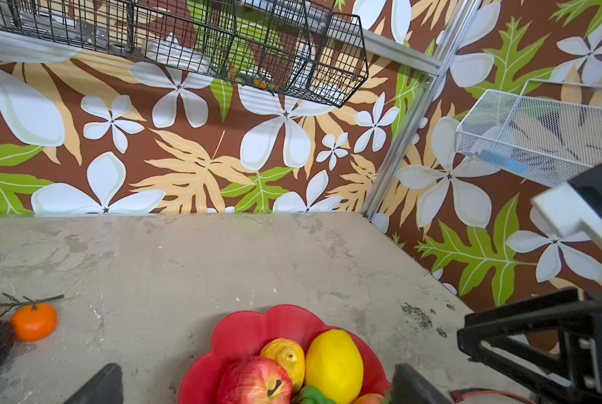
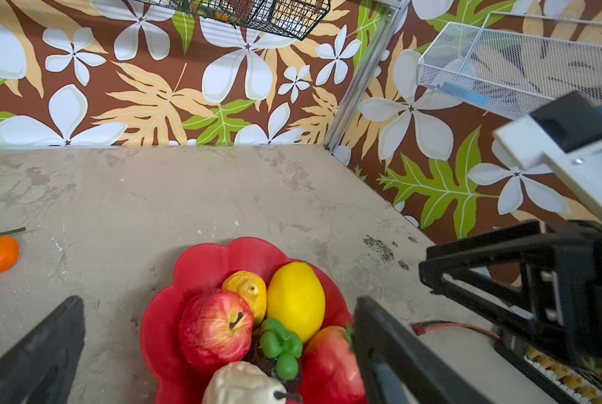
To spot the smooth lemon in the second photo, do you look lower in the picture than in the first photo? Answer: no
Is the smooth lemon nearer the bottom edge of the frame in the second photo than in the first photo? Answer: no
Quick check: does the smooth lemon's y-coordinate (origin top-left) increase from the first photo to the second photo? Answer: no
